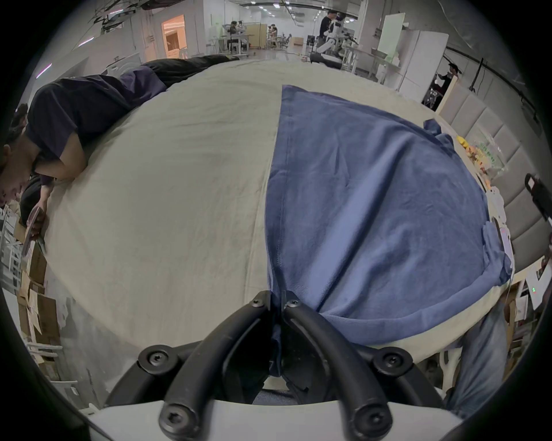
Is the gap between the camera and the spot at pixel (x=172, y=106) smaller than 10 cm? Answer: Nope
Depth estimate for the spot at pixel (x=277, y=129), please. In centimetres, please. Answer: Roughly 22 cm.
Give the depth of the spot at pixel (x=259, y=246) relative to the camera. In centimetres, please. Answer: I'd estimate 14 cm.
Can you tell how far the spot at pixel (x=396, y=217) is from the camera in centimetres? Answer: Approximately 16 cm.
